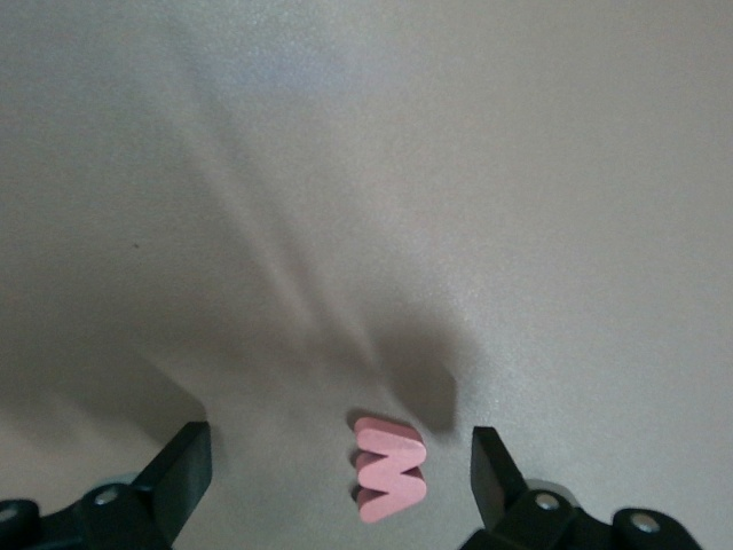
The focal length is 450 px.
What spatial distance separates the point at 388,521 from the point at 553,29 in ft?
0.581

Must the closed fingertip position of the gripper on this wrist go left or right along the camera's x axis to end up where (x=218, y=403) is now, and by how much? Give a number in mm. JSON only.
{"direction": "left", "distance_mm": 40}

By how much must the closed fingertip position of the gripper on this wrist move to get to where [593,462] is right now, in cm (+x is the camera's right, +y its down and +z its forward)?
(9.5, 0.7, 0.3)

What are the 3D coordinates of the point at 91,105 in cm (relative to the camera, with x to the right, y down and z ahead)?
(-8.1, -5.1, 12.8)

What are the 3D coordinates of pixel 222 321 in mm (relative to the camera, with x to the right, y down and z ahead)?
(-47, 13, 143)

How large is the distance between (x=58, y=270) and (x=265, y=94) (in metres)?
0.083

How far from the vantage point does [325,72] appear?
0.440ft

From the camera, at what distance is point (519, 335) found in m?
0.155

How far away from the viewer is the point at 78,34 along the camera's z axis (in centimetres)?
12.5

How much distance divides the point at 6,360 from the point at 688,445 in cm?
24.3

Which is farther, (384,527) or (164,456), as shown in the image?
(384,527)

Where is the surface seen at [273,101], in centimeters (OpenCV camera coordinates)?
(-2.9, -5.4, 13.4)

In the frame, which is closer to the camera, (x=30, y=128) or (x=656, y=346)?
(x=30, y=128)

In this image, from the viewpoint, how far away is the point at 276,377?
14.7cm

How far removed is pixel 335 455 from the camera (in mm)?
154

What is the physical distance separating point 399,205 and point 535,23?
0.071 m

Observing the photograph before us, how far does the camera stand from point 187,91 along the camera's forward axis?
131mm

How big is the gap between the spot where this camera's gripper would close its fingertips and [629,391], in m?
0.109

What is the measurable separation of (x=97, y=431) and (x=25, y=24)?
12.2 cm

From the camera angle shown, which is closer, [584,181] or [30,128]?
[30,128]

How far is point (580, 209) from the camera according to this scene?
15.1 cm

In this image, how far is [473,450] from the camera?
144 millimetres

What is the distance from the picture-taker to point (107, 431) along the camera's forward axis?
5.66 inches

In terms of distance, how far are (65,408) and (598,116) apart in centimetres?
19.8

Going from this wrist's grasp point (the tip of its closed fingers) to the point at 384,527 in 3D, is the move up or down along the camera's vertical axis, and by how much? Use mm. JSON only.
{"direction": "down", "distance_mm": 28}
